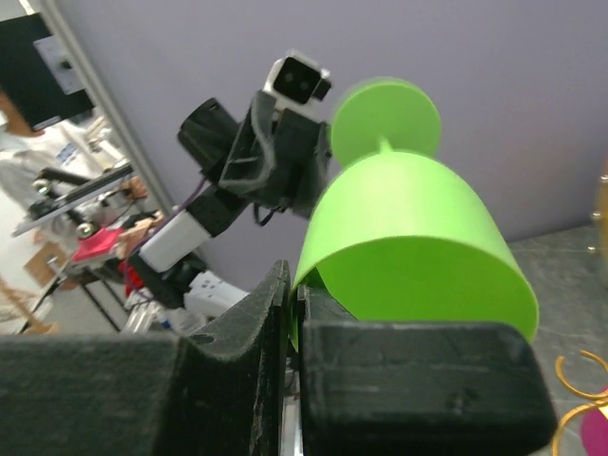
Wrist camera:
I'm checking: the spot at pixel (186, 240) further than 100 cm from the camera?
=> No.
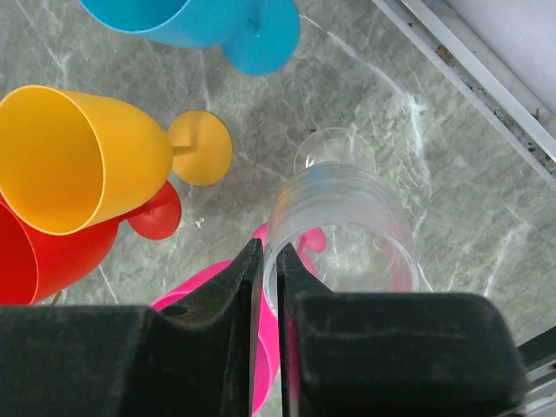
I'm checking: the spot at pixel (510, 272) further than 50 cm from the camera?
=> No.
